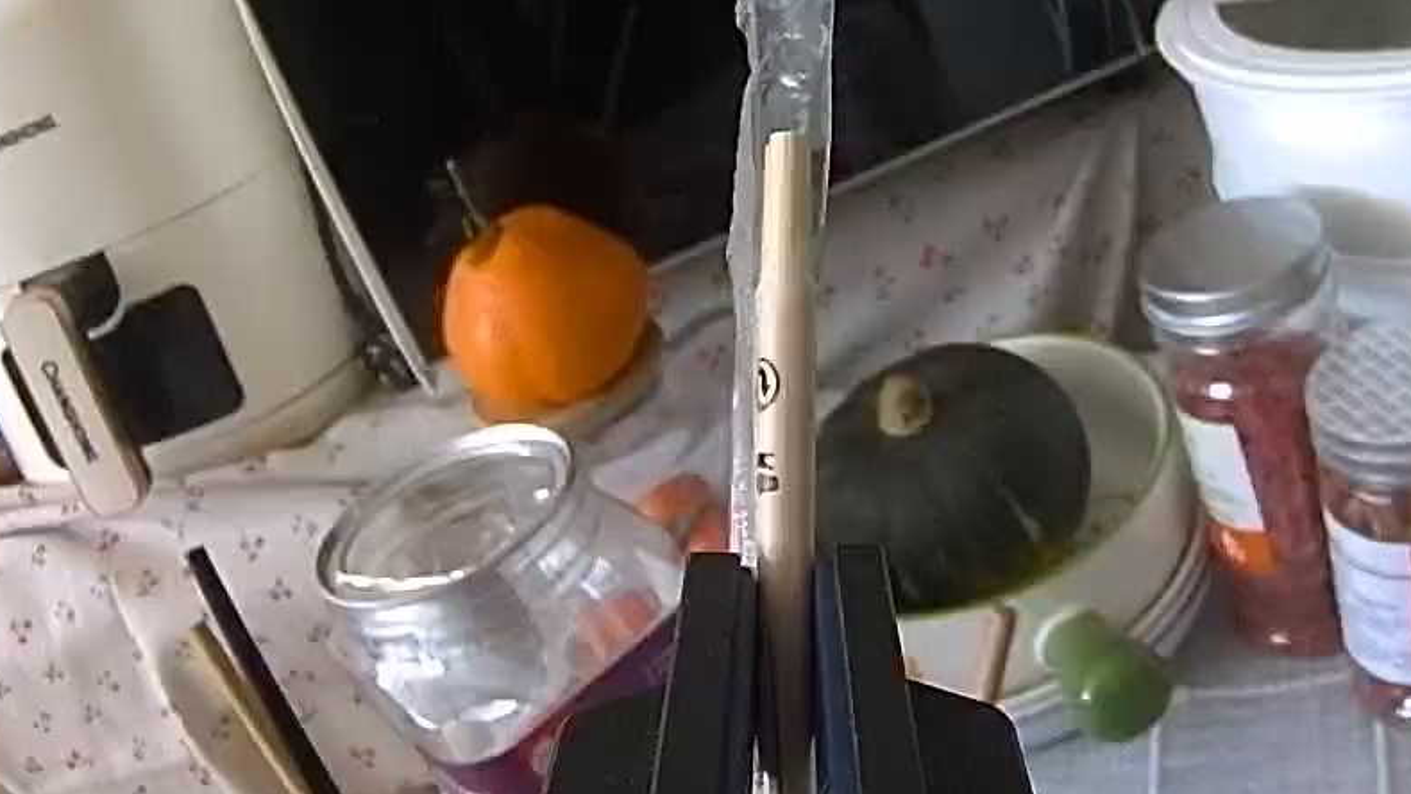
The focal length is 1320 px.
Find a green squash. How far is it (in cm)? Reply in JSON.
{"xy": [950, 458], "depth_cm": 41.8}
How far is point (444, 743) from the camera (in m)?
0.35
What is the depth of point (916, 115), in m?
0.62
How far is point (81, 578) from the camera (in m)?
0.62
